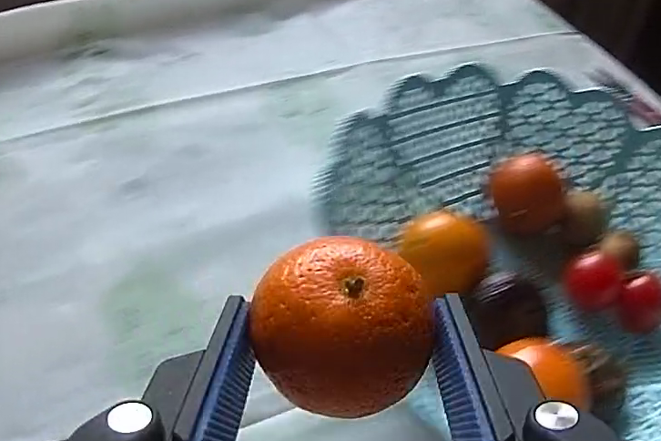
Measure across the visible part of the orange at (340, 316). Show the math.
Physical size ≈ 4.0 cm
Opposite edges: (340, 237), (340, 416)
Size in the image = 416 - 237 = 179 px
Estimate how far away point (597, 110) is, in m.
0.282
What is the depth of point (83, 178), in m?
0.262
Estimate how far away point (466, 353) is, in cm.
9.8
